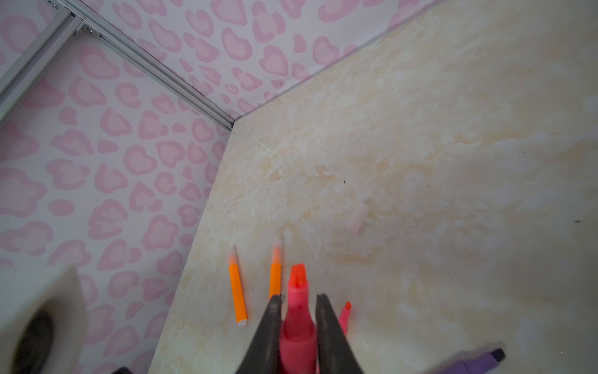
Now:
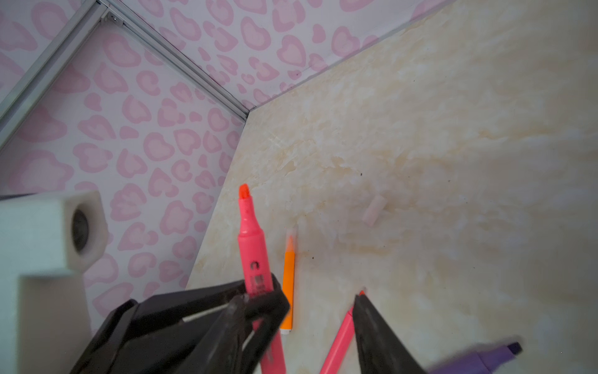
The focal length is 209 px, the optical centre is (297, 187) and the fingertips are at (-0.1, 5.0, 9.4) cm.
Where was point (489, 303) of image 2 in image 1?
[472, 309]
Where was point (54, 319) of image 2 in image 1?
out of view
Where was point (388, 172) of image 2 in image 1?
[370, 178]
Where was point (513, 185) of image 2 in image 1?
[489, 188]
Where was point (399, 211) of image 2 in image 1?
[382, 218]
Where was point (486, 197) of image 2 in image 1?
[464, 201]
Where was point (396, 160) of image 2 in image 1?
[378, 167]
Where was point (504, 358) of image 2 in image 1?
[488, 366]
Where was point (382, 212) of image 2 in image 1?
[365, 219]
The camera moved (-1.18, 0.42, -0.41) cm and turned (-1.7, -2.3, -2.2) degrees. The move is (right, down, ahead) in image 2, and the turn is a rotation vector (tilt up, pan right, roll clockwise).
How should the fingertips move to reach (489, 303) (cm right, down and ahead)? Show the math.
Same point in image 1: (472, 309)
Lens distortion: small
Corrected for the turn = (472, 309) rotated by (1.7, 2.3, 2.2) degrees = (479, 312)
Parallax in x = 479 - 489 = -10 px
Pixels from centre = 479 - 297 = 182 px
Depth = (focal length · move right - pixels from centre · move ahead) / parallax = (209 · (-1.18) - 182 · (-0.41)) / (-10) = (-246.62 - (-74.62)) / (-10) = -172 / (-10) = 17.2 cm
Right of the camera ≈ 15.8 cm
Down from the camera ≈ 8.9 cm
Offset = (right, down, depth) - fingertips = (15.8, 8.9, 17.2) - (-0.1, 5.0, 9.4) = (15.9, 3.9, 7.8) cm
Would closing now pinch that exact spot? no
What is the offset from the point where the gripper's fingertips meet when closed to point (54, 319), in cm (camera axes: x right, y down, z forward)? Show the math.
Same point in image 1: out of view, so can't triangulate
Estimated depth ≈ 8.8 cm
Right of the camera ≈ -10.3 cm
Down from the camera ≈ 5.2 cm
Offset = (right, down, depth) - fingertips = (-10.3, 5.2, 8.8) - (-0.1, 5.0, 9.4) = (-10.2, 0.2, -0.6) cm
Would closing now pinch that exact spot? no
